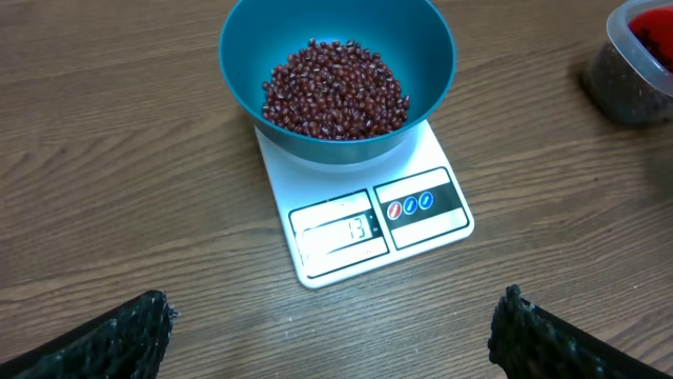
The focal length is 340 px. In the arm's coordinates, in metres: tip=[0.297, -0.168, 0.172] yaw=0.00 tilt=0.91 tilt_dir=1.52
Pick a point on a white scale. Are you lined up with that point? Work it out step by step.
White scale: pixel (370, 212)
Spot straight below the gripper: (321, 339)
Gap right in the picture: about 0.037 m
Gap up in the picture: about 0.095 m
Picture right, in the arm's axes = (cos(yaw), sin(yaw)) = (cos(0.00), sin(0.00)) = (1.000, 0.000)
Picture up, in the arm's axes = (-sin(yaw), cos(yaw)) = (0.000, 1.000)
Move = gap right * picture right + gap up * picture up = 0.037 * (1.000, 0.000) + 0.095 * (0.000, 1.000) = (0.037, 0.095) m
New position = tip + move = (0.297, -0.168) + (0.037, 0.095) = (0.334, -0.073) m
Length of the move = sqrt(0.037^2 + 0.095^2) = 0.102 m
Lined up (within 0.02 m)? 0.102 >= 0.02, so no
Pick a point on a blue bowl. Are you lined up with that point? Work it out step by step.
Blue bowl: pixel (398, 26)
Spot straight below the gripper: (321, 339)
Gap right in the picture: about 0.057 m
Gap up in the picture: about 0.242 m
Picture right, in the arm's axes = (cos(yaw), sin(yaw)) = (cos(0.00), sin(0.00)) = (1.000, 0.000)
Picture up, in the arm's axes = (-sin(yaw), cos(yaw)) = (0.000, 1.000)
Move = gap right * picture right + gap up * picture up = 0.057 * (1.000, 0.000) + 0.242 * (0.000, 1.000) = (0.057, 0.242) m
New position = tip + move = (0.297, -0.168) + (0.057, 0.242) = (0.354, 0.074) m
Length of the move = sqrt(0.057^2 + 0.242^2) = 0.249 m
Lined up (within 0.02 m)? 0.249 >= 0.02, so no
